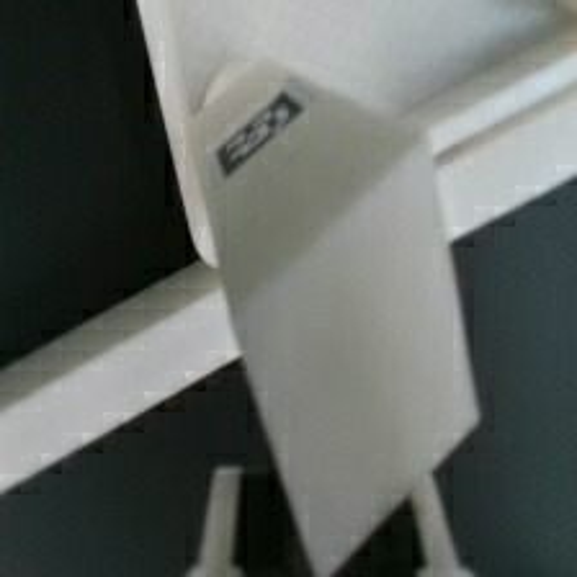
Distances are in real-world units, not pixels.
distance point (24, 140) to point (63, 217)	2.3 cm
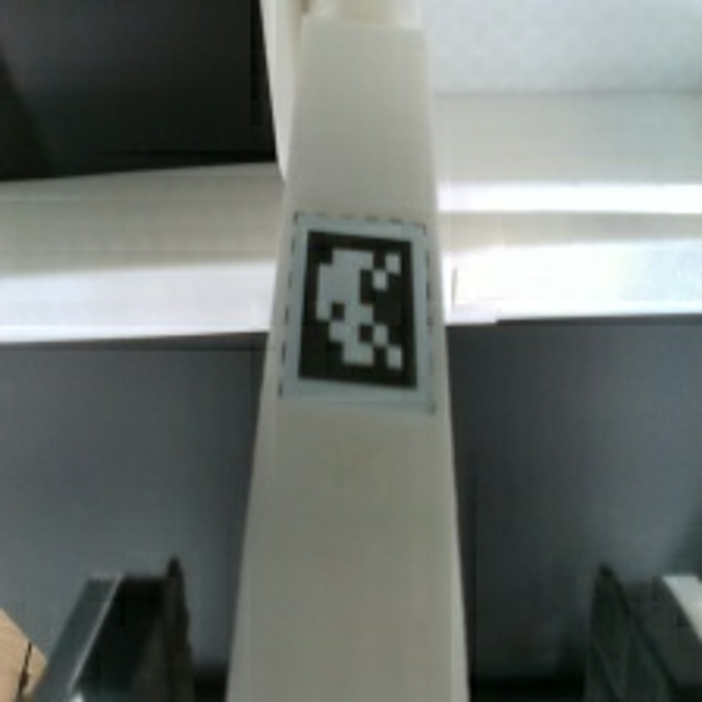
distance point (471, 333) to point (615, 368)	7.0 cm
